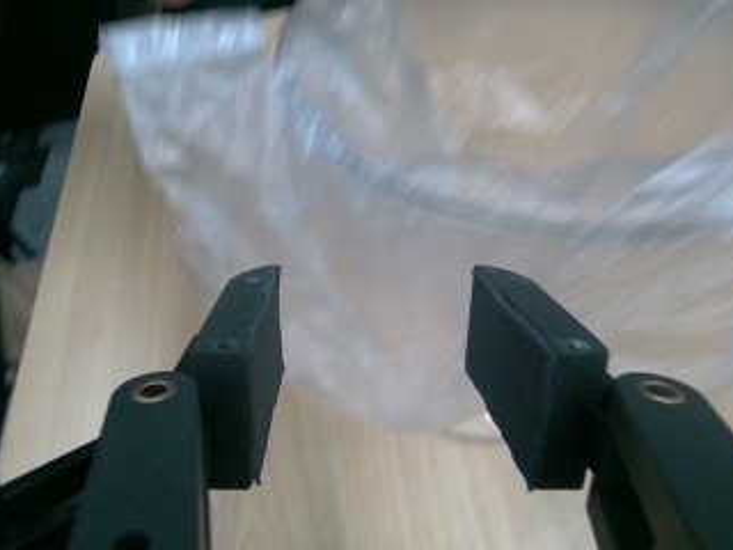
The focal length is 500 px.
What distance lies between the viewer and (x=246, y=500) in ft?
0.738

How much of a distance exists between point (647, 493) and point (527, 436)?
0.94 inches

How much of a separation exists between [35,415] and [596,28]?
0.504 metres

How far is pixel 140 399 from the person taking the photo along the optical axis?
6.2 centimetres

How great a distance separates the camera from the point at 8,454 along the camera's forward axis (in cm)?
24.2

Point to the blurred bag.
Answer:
(493, 173)

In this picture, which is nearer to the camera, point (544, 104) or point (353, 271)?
point (353, 271)

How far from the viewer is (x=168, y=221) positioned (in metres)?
0.338

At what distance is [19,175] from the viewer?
135.2 centimetres

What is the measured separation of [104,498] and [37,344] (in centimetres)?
28.9

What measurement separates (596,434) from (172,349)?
24.9cm

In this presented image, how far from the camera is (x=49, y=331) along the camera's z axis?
11.31 inches

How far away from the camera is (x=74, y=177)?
1.215 feet

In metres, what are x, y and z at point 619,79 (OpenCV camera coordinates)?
(0.196, -0.152, 0.397)

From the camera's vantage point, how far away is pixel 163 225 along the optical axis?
33.6 cm

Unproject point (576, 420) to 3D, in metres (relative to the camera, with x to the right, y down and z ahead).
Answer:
(0.030, 0.021, 0.074)

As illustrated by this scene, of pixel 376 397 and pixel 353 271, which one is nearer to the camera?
pixel 376 397

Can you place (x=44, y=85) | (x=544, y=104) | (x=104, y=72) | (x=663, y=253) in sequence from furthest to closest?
(x=44, y=85)
(x=104, y=72)
(x=544, y=104)
(x=663, y=253)
